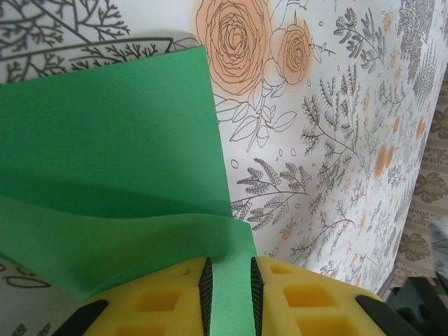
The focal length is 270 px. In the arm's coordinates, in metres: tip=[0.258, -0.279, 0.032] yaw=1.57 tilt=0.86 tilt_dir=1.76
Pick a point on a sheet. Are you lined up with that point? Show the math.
Sheet: pixel (113, 155)
Where the gripper would land, going straight down: (218, 261)
Gap right in the picture ≈ -0.029 m
Gap up in the picture ≈ 0.044 m
Picture right, in the arm's axes = (cos(yaw), sin(yaw)) = (cos(1.57), sin(1.57)) = (0.001, 1.000)
Picture up, in the arm's axes = (-sin(yaw), cos(yaw)) = (-1.000, 0.001)
Move = gap right × picture right + gap up × picture up = -0.029 × (0.001, 1.000) + 0.044 × (-1.000, 0.001) = (-0.044, -0.029) m
Target = tip + move = (0.258, -0.279) + (-0.044, -0.029) = (0.214, -0.308) m
Distance to move = √((-0.044)² + (-0.029)²) = 0.053 m
Lined up (within 0.02 m)? 0.053 ≥ 0.02, so no
